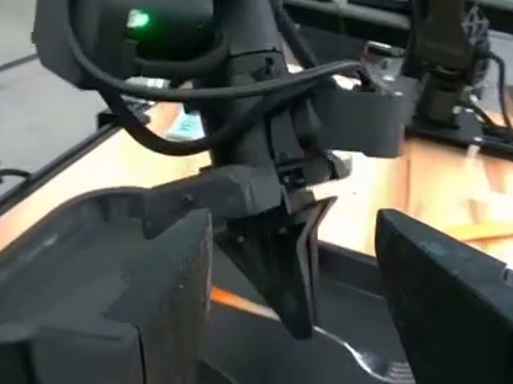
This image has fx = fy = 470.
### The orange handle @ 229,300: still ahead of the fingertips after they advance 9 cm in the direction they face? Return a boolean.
True

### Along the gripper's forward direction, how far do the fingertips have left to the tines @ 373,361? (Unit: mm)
Still 148 mm.

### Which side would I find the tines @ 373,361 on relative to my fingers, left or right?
It's right for the tines @ 373,361.

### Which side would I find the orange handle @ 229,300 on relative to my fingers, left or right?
Easy: left.

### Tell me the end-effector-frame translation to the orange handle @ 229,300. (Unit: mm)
Move the gripper 30 mm left, 171 mm down and 187 mm forward.

